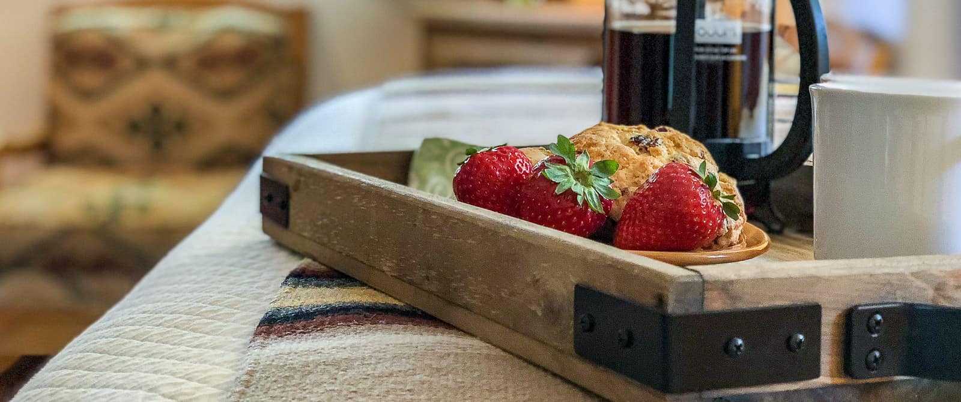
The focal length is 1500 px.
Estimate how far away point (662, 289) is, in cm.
47.0
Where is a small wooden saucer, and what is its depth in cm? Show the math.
Position in the image: (717, 256)
Edge pixels: (627, 251), (769, 243)
Size in pixels = sqrt((769 - 627)**2 + (251 - 243)**2) = 142 px
True size ~ 5.5 cm
Distance from the camera = focal length * true size / size in pixels = 1500 * 5.5 / 142 = 58.1 cm
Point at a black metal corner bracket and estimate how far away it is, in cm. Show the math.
Position in the image: (697, 342)
Edge pixels: (574, 335), (820, 352)
Size in pixels = sqrt((820 - 574)**2 + (352 - 335)**2) = 247 px
True size ~ 7.8 cm
Distance from the camera = focal length * true size / size in pixels = 1500 * 7.8 / 247 = 47.4 cm
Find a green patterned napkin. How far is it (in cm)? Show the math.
Position in the image: (436, 166)
Edge pixels: (421, 189), (453, 140)
Size in pixels = sqrt((453 - 421)**2 + (189 - 140)**2) = 59 px
True size ~ 2.9 cm
Distance from the camera = focal length * true size / size in pixels = 1500 * 2.9 / 59 = 73.7 cm
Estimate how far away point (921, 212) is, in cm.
54.5
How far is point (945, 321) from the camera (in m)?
0.49
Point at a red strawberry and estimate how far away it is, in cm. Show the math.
Position in the image: (675, 211)
Edge pixels: (614, 234), (733, 196)
Size in pixels = sqrt((733 - 614)**2 + (234 - 196)**2) = 125 px
True size ~ 4.7 cm
Distance from the camera = focal length * true size / size in pixels = 1500 * 4.7 / 125 = 56.4 cm
